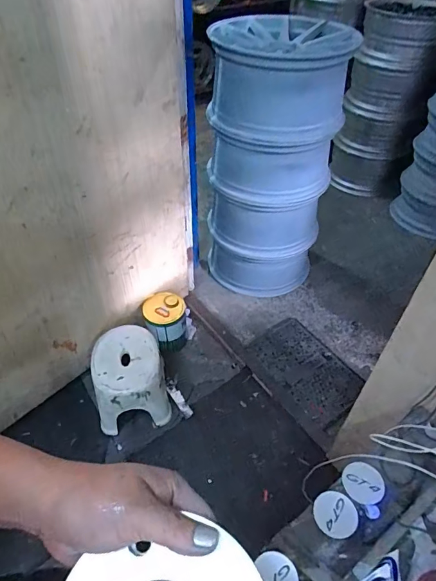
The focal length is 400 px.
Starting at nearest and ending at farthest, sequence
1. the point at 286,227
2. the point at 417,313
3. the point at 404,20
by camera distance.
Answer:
the point at 417,313, the point at 286,227, the point at 404,20

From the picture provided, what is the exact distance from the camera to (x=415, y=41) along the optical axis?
6.575 feet

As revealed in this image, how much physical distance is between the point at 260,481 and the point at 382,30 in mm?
2231

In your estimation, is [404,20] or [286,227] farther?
[404,20]

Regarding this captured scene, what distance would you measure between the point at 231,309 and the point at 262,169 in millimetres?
618

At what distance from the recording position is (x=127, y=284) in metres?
1.435

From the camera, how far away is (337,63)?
1.364m

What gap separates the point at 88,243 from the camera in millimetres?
1207

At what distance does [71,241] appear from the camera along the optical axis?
115.9 cm

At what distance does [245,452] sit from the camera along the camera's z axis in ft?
4.524

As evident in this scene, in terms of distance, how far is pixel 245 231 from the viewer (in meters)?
1.753

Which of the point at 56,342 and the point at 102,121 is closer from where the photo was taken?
the point at 102,121

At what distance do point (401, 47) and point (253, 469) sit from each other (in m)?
2.139

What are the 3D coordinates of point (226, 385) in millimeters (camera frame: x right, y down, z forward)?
(31, 365, 1553)

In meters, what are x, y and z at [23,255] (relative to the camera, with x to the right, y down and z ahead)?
(-0.516, -0.093, 1.069)

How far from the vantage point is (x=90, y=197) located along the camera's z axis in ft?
3.719

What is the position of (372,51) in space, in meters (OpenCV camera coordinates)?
(0.798, -1.233, 2.081)

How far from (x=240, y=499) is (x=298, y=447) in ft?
0.831

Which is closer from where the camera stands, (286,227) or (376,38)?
(286,227)

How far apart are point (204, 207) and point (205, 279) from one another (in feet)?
2.052

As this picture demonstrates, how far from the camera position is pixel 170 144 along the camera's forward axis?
4.164 feet

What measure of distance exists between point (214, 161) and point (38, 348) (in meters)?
0.922

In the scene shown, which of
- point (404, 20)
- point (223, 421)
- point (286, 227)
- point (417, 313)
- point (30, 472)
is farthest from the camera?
point (404, 20)
